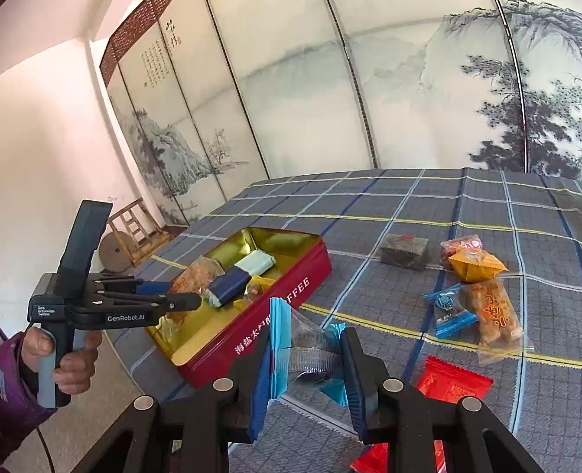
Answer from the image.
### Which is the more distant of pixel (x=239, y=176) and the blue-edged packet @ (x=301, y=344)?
pixel (x=239, y=176)

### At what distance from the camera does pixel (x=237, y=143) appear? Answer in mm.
1193

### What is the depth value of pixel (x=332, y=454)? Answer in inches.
5.8

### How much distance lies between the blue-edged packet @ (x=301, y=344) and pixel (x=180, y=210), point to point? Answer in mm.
1991

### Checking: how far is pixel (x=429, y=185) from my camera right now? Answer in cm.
50.7

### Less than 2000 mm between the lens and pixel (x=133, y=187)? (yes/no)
No.

